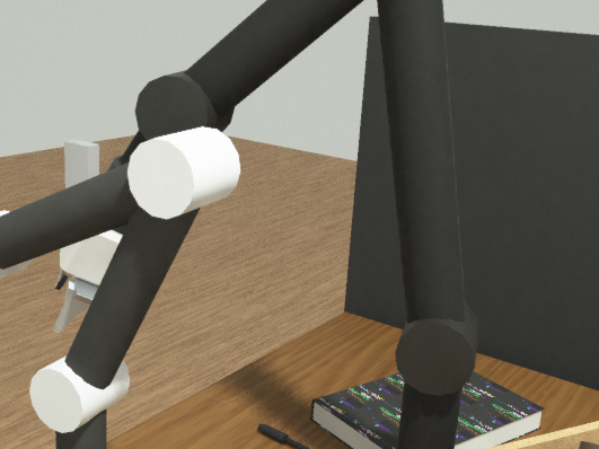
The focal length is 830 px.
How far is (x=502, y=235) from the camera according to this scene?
108.8 cm

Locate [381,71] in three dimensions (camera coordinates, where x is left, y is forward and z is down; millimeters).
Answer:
(-112, 1137, -208)

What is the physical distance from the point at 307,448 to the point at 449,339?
26.5 cm

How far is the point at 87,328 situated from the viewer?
598 millimetres

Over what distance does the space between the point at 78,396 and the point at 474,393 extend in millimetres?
507

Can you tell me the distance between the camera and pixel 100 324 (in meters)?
0.590

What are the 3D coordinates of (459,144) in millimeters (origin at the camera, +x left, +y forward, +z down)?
(-209, 1096, -104)

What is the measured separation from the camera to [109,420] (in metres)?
2.304

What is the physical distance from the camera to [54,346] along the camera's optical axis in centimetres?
272.0

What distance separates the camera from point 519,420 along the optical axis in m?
0.909

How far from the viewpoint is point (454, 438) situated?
0.705 meters

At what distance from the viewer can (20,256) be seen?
61.8 cm

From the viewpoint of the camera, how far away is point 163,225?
1.796 feet

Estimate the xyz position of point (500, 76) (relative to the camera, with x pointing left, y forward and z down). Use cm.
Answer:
(-25.0, 104.7, -18.5)
